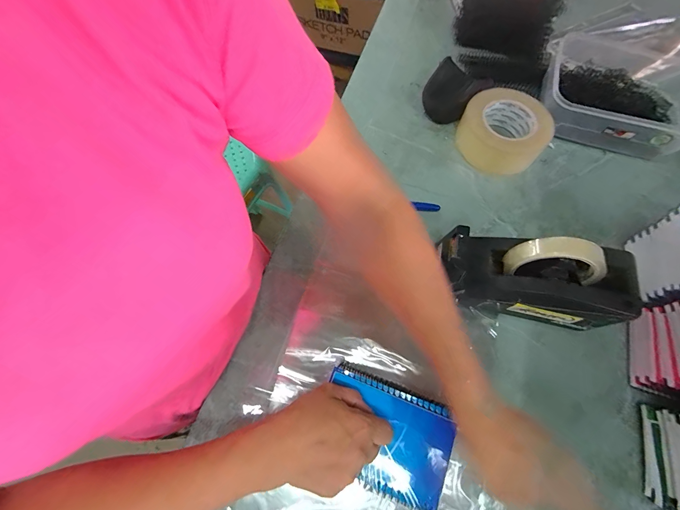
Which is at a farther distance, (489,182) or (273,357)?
(489,182)

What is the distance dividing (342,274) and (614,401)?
14.40 inches

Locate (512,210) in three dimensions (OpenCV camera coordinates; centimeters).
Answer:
(26.0, -6.7, 46.8)

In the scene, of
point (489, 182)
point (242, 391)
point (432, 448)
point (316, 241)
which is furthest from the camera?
point (489, 182)

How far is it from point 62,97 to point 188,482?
9.92 inches

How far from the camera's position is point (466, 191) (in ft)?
1.58

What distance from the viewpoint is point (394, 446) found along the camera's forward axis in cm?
29.9

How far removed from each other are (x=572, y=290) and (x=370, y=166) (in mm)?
266

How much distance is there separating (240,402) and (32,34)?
36.1 cm

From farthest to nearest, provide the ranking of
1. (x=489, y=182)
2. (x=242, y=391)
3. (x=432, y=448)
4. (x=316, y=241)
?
(x=489, y=182), (x=316, y=241), (x=242, y=391), (x=432, y=448)

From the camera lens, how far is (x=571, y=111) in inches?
18.18

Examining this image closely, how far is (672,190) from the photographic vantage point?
1.611ft

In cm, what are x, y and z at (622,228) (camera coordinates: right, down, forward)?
(41.7, -3.9, 45.8)

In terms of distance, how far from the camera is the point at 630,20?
0.63 metres

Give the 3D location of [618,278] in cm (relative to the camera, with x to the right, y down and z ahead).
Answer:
(30.8, 2.6, 34.3)

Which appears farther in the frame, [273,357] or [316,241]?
[316,241]

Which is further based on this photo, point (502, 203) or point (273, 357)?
point (502, 203)

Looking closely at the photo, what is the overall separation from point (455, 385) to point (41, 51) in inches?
12.27

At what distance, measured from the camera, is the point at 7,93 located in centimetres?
11.3

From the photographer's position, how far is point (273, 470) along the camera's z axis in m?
0.24

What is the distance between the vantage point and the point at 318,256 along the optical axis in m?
0.43

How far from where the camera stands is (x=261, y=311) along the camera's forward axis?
1.339 feet

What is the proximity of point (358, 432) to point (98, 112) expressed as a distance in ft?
0.89
